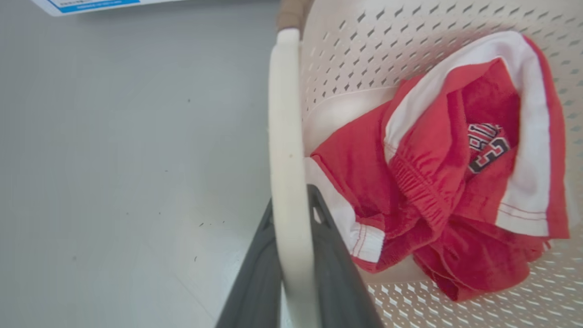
Given 8.5 cm, is the garment located at (432,182) nearer the camera than that? no
The surface at (120,306) and the surface at (381,140): which of them is farther from the lens? surface at (120,306)
Straight-line distance, the surface at (381,140) to the surface at (120,306) (cm)? 26.4
Which of the surface at (206,295) and the surface at (563,207) is at the greater distance from the camera? surface at (206,295)
